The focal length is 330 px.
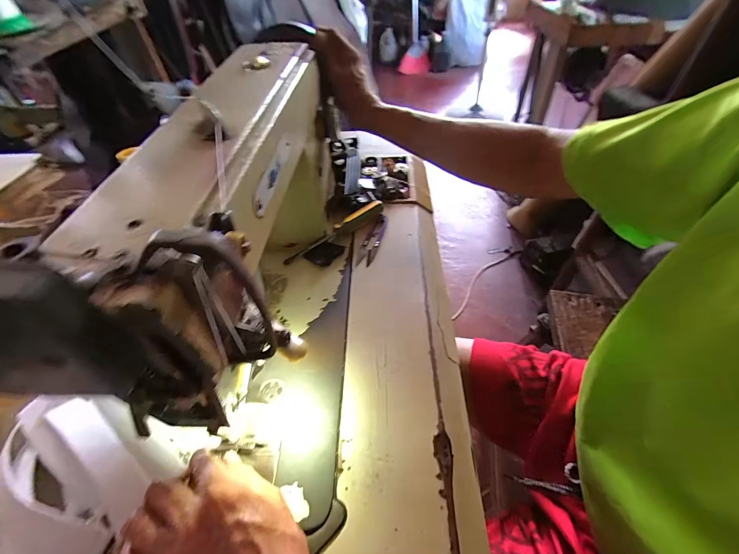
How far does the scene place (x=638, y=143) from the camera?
11.44 inches

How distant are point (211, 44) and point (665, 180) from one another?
96.8 cm

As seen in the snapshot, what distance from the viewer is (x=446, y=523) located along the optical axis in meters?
0.255

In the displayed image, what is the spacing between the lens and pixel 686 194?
268 mm

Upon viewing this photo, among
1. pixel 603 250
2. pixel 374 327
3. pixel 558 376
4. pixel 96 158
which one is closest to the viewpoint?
pixel 374 327

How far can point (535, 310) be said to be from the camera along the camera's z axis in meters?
1.332

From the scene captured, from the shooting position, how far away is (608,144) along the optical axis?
311 mm

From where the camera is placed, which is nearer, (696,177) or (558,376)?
(696,177)

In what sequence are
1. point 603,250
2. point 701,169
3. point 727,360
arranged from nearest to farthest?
1. point 727,360
2. point 701,169
3. point 603,250

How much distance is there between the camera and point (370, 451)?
29.0cm

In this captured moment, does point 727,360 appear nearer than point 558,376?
Yes

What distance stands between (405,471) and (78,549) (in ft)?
0.837

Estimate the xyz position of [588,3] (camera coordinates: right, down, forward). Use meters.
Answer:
(0.820, -1.028, 1.249)

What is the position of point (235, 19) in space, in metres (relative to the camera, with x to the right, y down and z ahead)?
(-0.332, -0.635, 0.805)

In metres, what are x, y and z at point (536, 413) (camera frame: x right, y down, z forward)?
(0.243, 0.198, 0.481)

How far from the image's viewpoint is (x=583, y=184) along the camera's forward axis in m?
0.328

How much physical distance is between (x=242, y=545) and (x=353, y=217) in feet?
1.256

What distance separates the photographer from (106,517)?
0.249 meters

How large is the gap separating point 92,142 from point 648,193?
137.6cm

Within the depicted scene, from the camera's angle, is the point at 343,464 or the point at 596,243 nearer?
the point at 343,464

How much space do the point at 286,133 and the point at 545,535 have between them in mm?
609

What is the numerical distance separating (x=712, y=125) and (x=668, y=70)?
1133mm

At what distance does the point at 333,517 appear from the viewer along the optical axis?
0.257 meters
